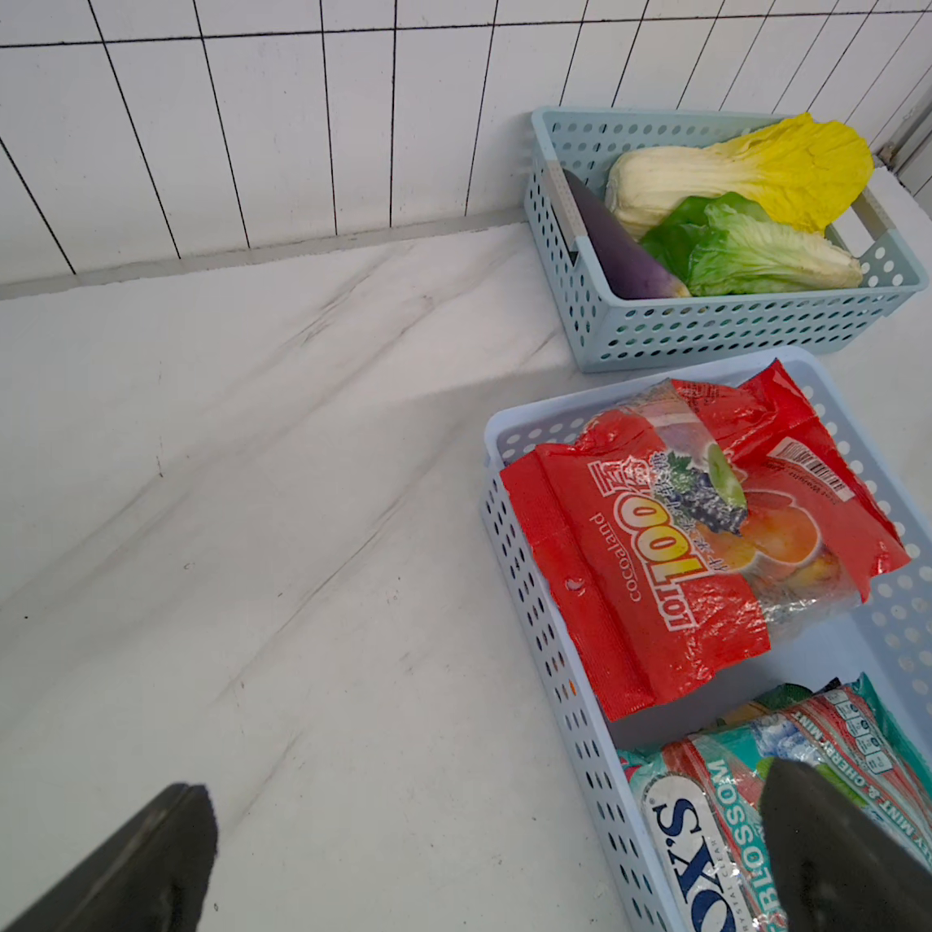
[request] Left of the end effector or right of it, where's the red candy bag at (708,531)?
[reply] right
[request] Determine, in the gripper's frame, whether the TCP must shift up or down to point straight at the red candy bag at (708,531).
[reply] down
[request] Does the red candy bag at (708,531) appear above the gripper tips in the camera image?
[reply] yes
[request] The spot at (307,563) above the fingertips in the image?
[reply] yes
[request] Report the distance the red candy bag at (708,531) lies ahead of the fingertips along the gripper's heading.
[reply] 15.9 cm
